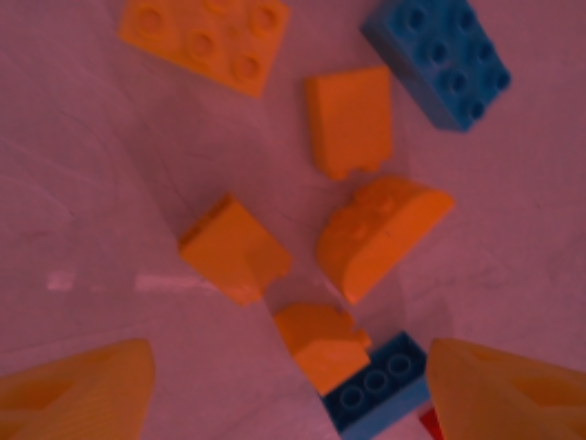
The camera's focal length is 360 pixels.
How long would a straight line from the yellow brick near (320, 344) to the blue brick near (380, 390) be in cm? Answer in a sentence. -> Measured in 3D, the distance from the yellow brick near (320, 344) to the blue brick near (380, 390) is 6 centimeters.
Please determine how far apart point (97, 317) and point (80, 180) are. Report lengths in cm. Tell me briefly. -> Point (97, 317) and point (80, 180) are 6 centimeters apart.
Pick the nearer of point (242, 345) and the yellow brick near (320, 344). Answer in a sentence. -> Of point (242, 345) and the yellow brick near (320, 344), the one in front from the camera's view is the yellow brick near (320, 344).
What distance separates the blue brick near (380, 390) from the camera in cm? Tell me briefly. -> The blue brick near (380, 390) sits 19 centimeters from the camera.
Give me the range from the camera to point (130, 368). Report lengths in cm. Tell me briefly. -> From the lens, point (130, 368) is about 8 centimeters away.
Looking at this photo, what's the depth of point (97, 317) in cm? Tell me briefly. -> Point (97, 317) has a depth from the camera of 15 centimeters.
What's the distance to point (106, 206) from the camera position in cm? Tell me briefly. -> The z-distance from the camera to point (106, 206) is 14 centimeters.
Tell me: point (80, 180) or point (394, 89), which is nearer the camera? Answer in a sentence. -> Weighing point (80, 180) against point (394, 89) for camera distance, the nearer is point (80, 180).
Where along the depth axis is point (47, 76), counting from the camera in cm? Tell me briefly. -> Point (47, 76) appears at a camera distance of 12 centimeters.
